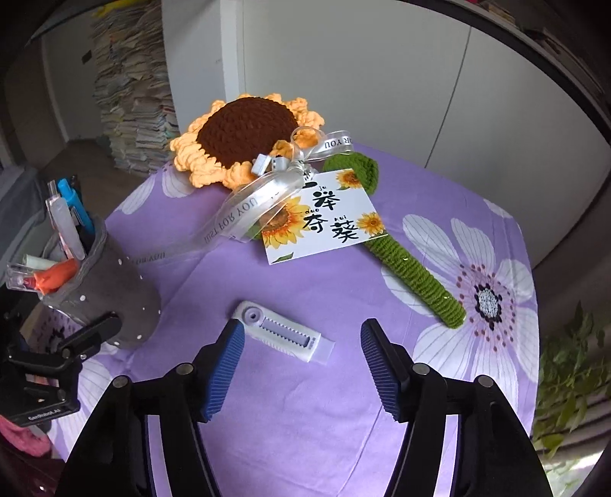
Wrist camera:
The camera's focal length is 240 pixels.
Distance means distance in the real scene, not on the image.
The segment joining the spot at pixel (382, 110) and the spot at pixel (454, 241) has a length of 39cm.
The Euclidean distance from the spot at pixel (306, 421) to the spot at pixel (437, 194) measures 33cm.
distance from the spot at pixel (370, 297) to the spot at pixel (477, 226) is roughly 22cm
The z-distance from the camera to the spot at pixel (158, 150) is 88cm.
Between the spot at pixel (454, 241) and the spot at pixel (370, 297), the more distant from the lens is the spot at pixel (454, 241).
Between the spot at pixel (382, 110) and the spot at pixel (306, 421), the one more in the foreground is the spot at pixel (306, 421).
